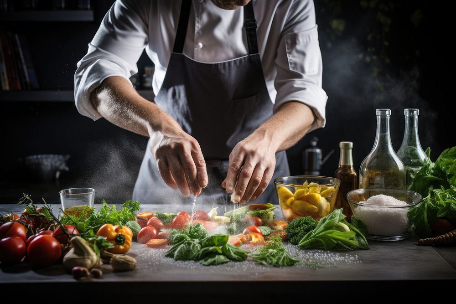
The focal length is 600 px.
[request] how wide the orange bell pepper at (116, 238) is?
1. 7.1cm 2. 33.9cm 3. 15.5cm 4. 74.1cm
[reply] 1
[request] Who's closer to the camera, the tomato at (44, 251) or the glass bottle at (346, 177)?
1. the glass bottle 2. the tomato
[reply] 2
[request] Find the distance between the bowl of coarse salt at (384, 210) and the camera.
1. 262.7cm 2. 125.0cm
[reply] 2
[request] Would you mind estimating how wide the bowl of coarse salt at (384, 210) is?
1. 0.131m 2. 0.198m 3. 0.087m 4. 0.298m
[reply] 1
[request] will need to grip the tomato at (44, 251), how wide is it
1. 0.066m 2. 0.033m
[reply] 1
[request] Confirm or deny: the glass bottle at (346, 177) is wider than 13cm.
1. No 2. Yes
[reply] 1
